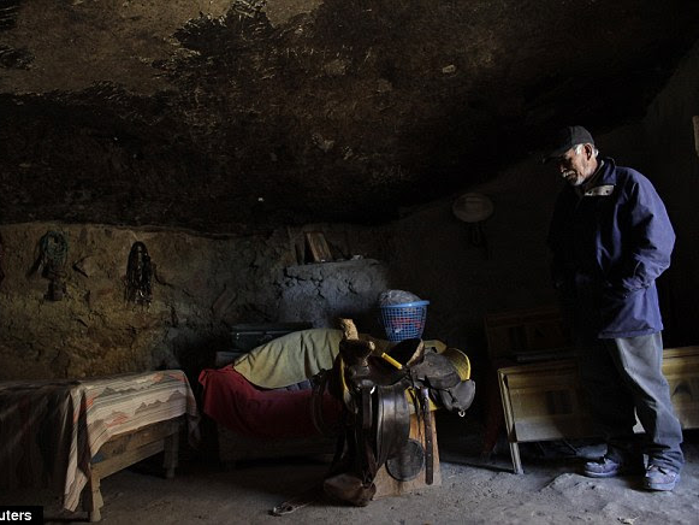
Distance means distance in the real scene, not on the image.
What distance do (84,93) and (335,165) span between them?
1.92 m

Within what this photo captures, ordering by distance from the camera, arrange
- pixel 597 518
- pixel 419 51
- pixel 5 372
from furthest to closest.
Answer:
pixel 5 372 > pixel 419 51 > pixel 597 518

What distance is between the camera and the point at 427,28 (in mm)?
3143

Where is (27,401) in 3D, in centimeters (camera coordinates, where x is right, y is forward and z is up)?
(-161, 257, -69)

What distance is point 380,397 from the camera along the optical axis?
2519mm

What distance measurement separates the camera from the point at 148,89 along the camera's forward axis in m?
3.34

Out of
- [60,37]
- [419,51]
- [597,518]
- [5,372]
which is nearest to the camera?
[597,518]

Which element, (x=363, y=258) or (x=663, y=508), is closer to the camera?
(x=663, y=508)

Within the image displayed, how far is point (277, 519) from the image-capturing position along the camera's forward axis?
2.51m

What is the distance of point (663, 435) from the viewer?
8.37 ft

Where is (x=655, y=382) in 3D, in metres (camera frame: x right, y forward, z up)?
(1.49, 2.58, -0.59)

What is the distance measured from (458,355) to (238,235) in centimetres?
267

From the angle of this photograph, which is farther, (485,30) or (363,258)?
(363,258)

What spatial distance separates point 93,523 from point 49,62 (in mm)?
2534

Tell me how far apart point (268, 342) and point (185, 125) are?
67.0 inches

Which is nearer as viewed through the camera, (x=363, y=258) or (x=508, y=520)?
(x=508, y=520)

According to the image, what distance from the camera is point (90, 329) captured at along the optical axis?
4.38m

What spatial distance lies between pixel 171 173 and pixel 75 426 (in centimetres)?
230

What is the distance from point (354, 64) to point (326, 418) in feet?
7.23

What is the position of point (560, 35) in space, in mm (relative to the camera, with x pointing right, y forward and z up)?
(1318, 3289, 1421)

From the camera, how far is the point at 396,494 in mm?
2761

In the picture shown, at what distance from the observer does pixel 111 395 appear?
2.76 m

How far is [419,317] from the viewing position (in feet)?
12.9
